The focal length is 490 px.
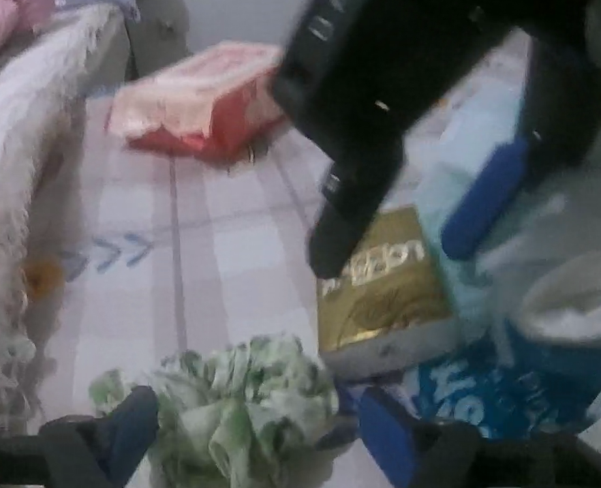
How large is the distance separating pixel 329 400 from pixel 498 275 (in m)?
0.08

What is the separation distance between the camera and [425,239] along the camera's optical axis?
201mm

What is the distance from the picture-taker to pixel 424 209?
220 mm

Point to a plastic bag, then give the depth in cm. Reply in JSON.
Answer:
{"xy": [579, 333], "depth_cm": 14.1}

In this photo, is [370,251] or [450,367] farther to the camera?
[370,251]

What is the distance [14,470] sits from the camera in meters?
0.07

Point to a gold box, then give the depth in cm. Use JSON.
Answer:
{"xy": [384, 293], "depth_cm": 18.5}

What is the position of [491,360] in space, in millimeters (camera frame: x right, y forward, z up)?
(73, 171, -42)

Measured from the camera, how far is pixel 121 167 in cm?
35.8

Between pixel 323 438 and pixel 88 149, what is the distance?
12.73 inches

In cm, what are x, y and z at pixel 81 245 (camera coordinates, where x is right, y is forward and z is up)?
(-13.3, 27.8, 0.0)

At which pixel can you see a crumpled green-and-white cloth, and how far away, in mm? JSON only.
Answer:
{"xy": [240, 425], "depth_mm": 140}

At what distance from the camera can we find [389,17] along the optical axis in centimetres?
9.9

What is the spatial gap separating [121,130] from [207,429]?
298 millimetres

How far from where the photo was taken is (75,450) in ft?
0.26

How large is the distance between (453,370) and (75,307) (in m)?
0.18

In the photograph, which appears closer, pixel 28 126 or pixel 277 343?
pixel 277 343

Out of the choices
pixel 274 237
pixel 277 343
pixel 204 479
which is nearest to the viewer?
pixel 204 479

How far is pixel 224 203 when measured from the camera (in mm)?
310

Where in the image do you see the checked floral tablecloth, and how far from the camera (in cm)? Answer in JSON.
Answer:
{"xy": [188, 228], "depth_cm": 29.0}

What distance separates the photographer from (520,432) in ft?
0.51
